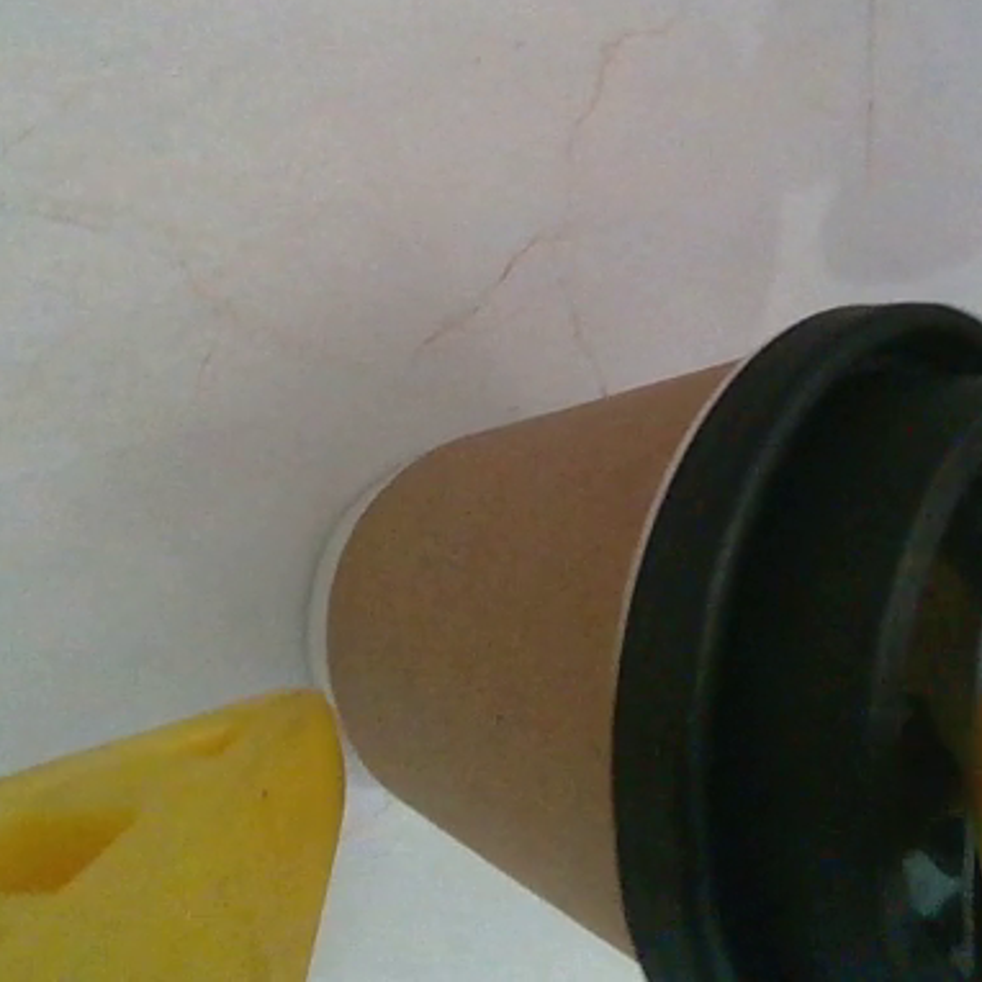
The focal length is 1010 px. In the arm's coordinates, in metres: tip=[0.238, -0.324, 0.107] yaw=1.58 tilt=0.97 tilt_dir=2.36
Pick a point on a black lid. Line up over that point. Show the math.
Black lid: pixel (901, 525)
Going straight down, the gripper lands at: (653, 739)
Offset right in the image ~ 0.009 m
Offset up in the image ~ 0.019 m
Image right, in the arm's axes = (cos(yaw), sin(yaw)) = (cos(1.58), sin(1.58)) = (-0.009, 1.000)
Image up, in the arm's axes = (-sin(yaw), cos(yaw)) = (-1.000, -0.009)
Move = offset right * image right + offset up * image up = 0.009 * (-0.009, 1.000) + 0.019 * (-1.000, -0.009) = (-0.019, 0.009) m
Target = tip + move = (0.238, -0.324) + (-0.019, 0.009) = (0.219, -0.315) m
Length of the move = sqrt((-0.019)**2 + 0.009**2) = 0.021 m
Lined up already (within 0.02 m)? 0.021 >= 0.02, so no
